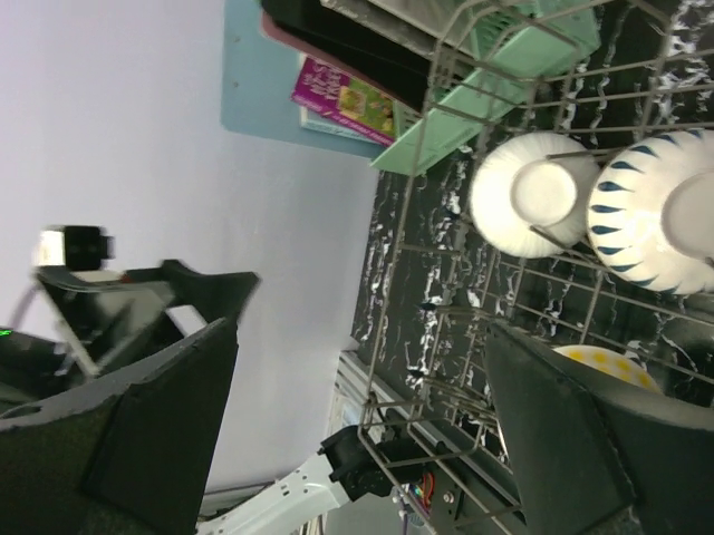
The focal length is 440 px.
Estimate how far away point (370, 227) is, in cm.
84.3
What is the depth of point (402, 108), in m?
0.620
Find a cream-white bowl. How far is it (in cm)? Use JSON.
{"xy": [650, 214], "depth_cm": 26.8}
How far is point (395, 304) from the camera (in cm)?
74.9
